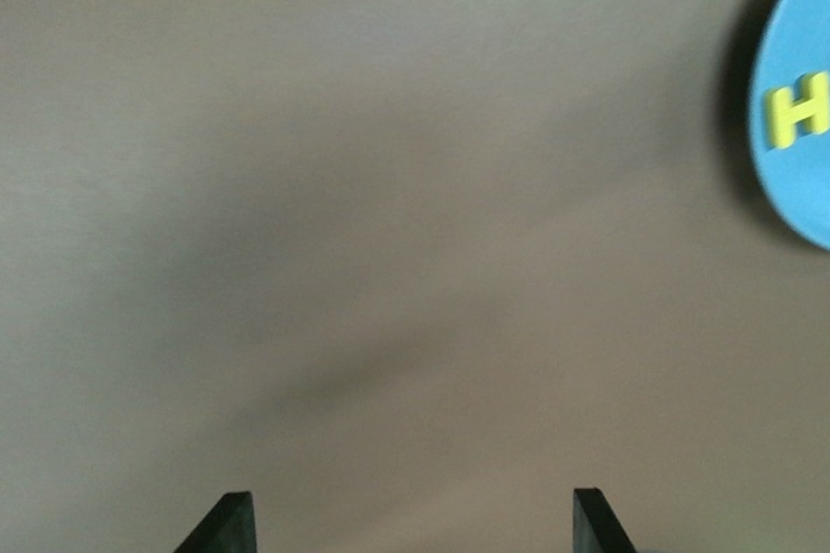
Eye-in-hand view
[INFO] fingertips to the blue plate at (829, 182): 11.3 in
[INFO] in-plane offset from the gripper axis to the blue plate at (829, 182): right by 8.8 in / up by 4.3 in
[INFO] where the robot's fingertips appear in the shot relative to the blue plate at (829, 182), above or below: below
